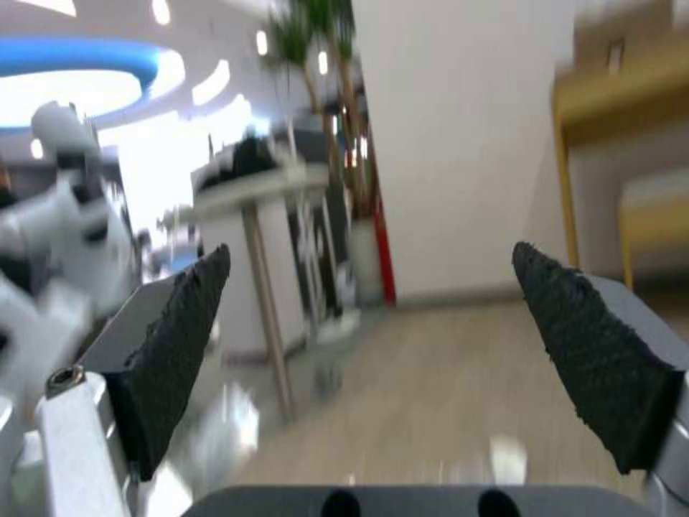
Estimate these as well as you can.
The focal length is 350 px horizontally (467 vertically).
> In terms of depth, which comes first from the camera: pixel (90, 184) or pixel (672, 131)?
Pixel (90, 184).
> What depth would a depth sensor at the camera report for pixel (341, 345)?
2.19 metres.
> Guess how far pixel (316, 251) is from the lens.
2.60 metres.
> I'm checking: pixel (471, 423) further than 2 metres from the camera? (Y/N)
N.
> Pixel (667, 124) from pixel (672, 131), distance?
0.03 metres.
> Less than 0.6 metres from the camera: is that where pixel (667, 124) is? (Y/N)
N.
